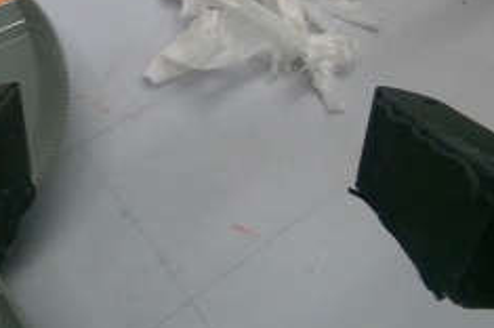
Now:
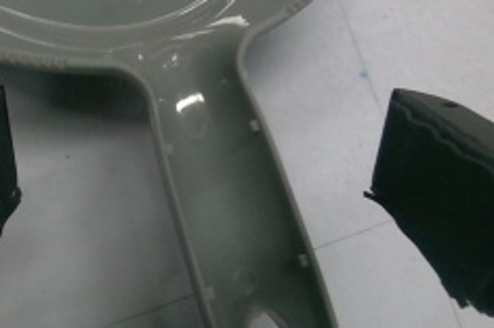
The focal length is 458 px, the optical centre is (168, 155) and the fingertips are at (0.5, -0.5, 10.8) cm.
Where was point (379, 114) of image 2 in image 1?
[143, 238]
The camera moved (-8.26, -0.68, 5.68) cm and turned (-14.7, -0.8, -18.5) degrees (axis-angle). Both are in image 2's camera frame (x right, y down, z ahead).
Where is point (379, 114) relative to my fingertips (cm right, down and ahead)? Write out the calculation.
Match in image 1: (143, 238)
Lens distortion: small
With the camera's turn undone = (143, 238) rotated by (14.7, 0.8, 18.5) degrees = (144, 110)
Disparity in x = 144 - 379 = -235 px
Pixels from centre = 144 - 168 = -24 px
Depth = (focal length * move right - pixels from centre * move ahead) / disparity = (458 * (-8.26) - (-24) * 5.68) / (-235) = (-3783.08 - (-136.32)) / (-235) = -3646.76 / (-235) = 15.5 cm
Right of the camera = (x - centre x) * depth / focal length = (379 - 168) * 15.5 / 458 = 7.1 cm
Down from the camera = (y - centre y) * depth / focal length = (114 - 155) * 15.5 / 458 = -1.4 cm
Offset = (right, down, depth) - fingertips = (7.1, -1.4, 15.5) - (0.5, -0.5, 10.8) = (6.6, -0.9, 4.7) cm
Would closing now pinch that exact spot? no
